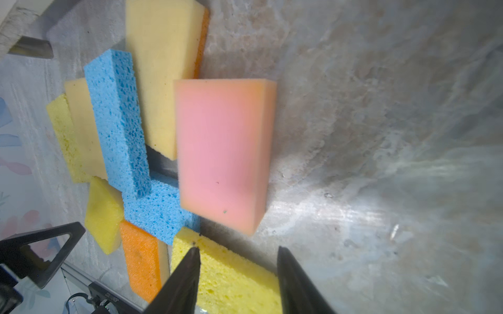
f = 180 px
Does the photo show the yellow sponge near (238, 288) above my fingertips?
No
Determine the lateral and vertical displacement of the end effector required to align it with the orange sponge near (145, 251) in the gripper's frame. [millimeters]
Left: 114 mm, down: 112 mm
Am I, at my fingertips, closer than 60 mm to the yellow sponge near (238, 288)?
No
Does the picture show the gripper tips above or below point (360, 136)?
Below
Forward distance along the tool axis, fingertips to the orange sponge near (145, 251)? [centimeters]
About 8.8 cm
